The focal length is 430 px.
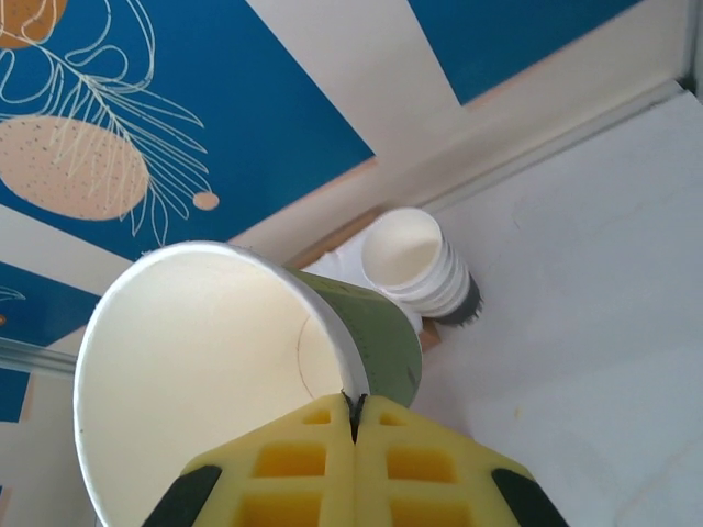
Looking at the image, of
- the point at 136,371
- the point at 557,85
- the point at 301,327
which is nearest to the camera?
the point at 136,371

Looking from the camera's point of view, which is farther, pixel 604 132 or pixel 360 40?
pixel 604 132

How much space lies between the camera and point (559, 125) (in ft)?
1.935

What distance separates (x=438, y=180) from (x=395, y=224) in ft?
0.783

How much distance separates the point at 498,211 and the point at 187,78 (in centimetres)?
42.2

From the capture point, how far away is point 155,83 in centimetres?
44.6

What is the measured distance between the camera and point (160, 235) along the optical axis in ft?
2.119

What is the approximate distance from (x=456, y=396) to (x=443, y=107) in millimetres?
358

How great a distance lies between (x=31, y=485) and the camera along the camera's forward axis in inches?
31.26

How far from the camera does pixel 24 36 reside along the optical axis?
0.390 m

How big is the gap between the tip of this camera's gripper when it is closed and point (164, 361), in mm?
77

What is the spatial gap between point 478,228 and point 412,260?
8.78 inches

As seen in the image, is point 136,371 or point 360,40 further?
point 360,40

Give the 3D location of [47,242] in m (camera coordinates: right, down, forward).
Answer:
(-0.435, -0.031, 0.617)

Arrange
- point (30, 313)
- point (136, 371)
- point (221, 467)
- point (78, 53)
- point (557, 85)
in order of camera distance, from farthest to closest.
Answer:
point (30, 313)
point (557, 85)
point (78, 53)
point (136, 371)
point (221, 467)

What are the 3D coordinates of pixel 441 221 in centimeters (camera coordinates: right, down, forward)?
(13.6, -6.3, 64.1)

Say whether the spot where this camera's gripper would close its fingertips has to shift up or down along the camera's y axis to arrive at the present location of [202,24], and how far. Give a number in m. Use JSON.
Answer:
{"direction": "up", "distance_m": 0.260}

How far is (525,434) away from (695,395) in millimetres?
163

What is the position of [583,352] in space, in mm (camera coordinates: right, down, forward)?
(259, 99, 473)

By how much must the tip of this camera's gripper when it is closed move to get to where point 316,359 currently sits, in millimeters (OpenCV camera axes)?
(-16, 9, 96)

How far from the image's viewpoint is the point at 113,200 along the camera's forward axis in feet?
1.879

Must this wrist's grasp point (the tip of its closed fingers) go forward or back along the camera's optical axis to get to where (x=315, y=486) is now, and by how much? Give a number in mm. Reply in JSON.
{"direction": "back", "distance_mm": 36}

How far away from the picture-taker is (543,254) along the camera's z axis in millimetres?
541

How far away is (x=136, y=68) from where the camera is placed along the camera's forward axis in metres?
0.430

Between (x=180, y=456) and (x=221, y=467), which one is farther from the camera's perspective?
(x=180, y=456)

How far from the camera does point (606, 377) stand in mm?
452

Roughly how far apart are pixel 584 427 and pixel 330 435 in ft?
1.541
